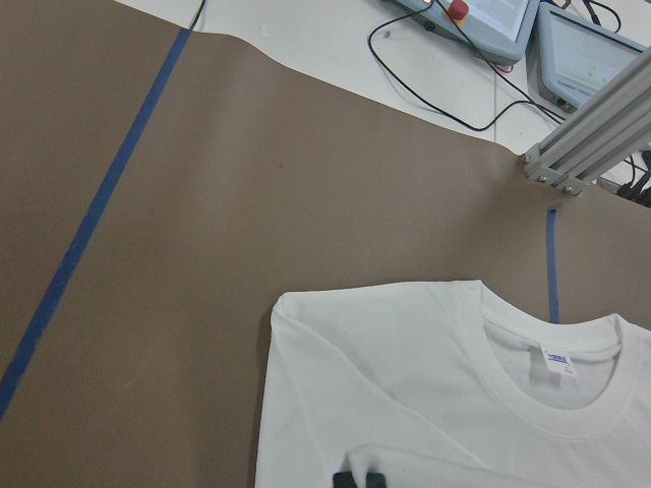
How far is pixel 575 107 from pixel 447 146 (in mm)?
386

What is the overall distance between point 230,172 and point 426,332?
8.24 inches

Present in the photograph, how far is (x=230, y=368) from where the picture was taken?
328 mm

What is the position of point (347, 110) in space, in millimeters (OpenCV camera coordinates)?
(21, -134, 465)

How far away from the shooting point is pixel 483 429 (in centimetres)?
36.5

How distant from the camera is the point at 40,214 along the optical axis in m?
0.332

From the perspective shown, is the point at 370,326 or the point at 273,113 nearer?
the point at 370,326

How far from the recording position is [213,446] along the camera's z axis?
0.996 ft

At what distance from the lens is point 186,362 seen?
0.320 metres

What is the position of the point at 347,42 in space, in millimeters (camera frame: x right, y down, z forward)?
(30, -289, 667)

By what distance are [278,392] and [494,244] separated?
0.251m

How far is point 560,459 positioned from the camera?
375 mm

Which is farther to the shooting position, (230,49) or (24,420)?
(230,49)

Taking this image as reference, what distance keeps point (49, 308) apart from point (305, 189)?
0.212 m

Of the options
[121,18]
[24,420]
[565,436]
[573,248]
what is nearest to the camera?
[24,420]

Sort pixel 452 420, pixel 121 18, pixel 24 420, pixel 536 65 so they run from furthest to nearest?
pixel 536 65, pixel 121 18, pixel 452 420, pixel 24 420

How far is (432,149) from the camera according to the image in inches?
18.85

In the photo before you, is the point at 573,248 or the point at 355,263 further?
the point at 573,248

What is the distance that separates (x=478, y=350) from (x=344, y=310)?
120 millimetres

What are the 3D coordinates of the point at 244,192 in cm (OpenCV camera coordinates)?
(-6.7, -4.5, 39.0)

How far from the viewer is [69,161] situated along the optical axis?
1.163 ft

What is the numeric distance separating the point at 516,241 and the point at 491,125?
28.6cm

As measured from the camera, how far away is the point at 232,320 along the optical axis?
342 millimetres
